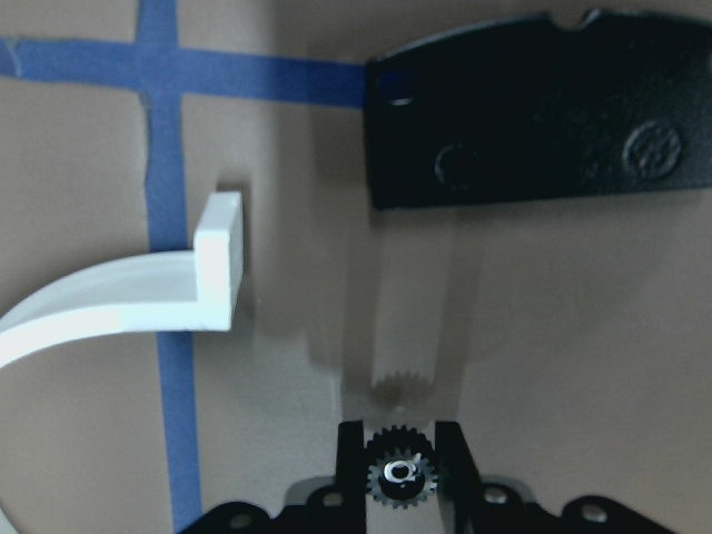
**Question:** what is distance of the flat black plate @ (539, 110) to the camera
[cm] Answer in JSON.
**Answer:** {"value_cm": 11.6}

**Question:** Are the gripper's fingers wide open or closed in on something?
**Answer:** Closed in on a small gear

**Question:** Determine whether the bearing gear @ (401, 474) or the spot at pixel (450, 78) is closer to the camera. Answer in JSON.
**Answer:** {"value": "spot at pixel (450, 78)"}

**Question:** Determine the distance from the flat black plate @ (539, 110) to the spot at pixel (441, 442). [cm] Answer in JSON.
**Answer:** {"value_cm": 9.1}

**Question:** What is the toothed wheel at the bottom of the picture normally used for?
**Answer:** It is normally used to pass turning motion from one part of a machine to another.

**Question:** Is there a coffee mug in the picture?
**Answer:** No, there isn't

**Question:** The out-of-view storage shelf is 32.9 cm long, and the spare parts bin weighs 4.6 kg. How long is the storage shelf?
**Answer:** The storage shelf is 32.9 cm long.

